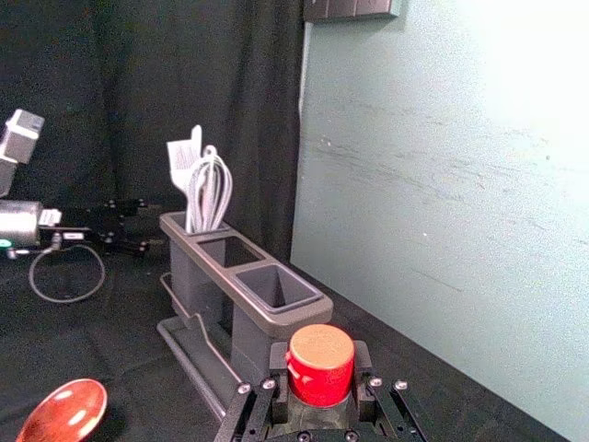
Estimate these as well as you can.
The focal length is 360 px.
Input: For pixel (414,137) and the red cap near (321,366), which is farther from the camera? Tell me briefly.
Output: Pixel (414,137), by depth.
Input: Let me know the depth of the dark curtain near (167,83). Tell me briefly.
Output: About 0.870 meters.
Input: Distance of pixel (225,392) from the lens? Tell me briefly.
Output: Approximately 0.381 meters.
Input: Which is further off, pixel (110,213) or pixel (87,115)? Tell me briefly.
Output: That's pixel (87,115).
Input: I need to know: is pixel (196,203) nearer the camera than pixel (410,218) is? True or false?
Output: True
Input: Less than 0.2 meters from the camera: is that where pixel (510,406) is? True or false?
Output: False
